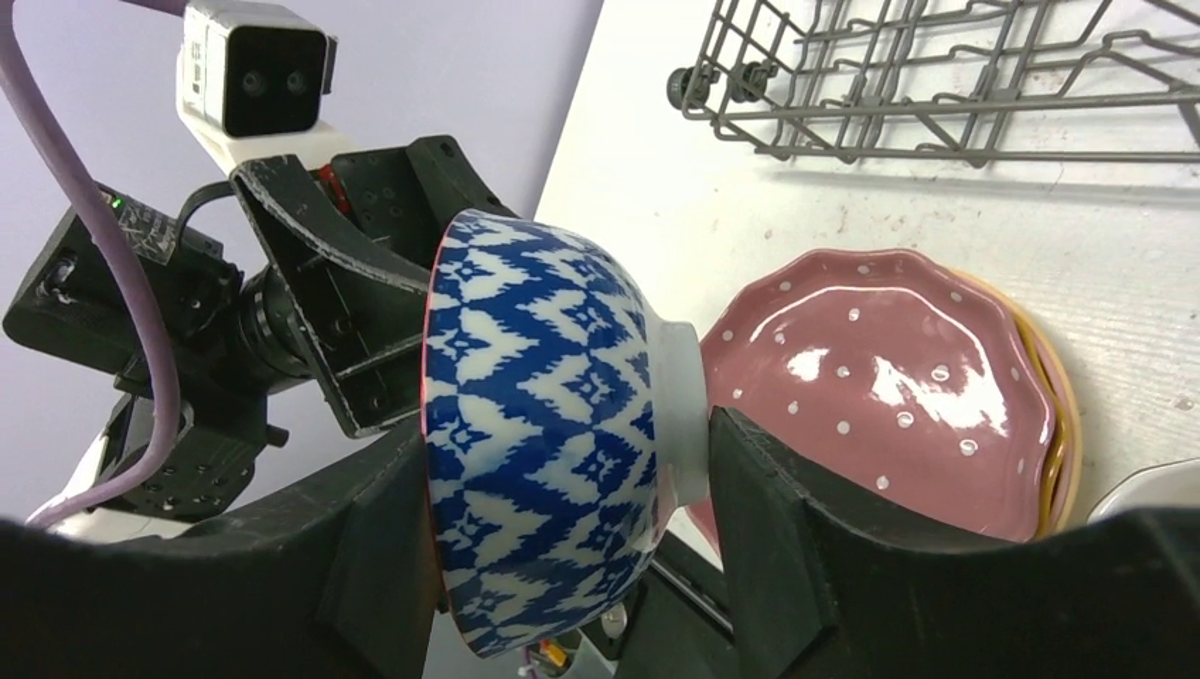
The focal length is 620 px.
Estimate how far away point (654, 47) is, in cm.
63.0
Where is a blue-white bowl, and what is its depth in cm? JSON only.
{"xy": [563, 403], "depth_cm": 11.8}
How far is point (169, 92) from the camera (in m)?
0.55
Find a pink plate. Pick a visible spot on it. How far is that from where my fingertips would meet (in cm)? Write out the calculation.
Where the fingertips would meet: at (582, 413), depth ≈ 14.9 cm
Pink plate: at (863, 352), depth ≈ 33.2 cm
Forward = object depth - fingertip depth = 33.2 - 14.9 = 18.3 cm
Right of the fingertips ≈ 14.9 cm
Down from the fingertips ≈ -1.0 cm
Straight-line distance = √(forward² + right² + down²) = √(18.3² + 14.9² + (-1.0)²) = 23.6 cm
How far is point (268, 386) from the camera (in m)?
0.29
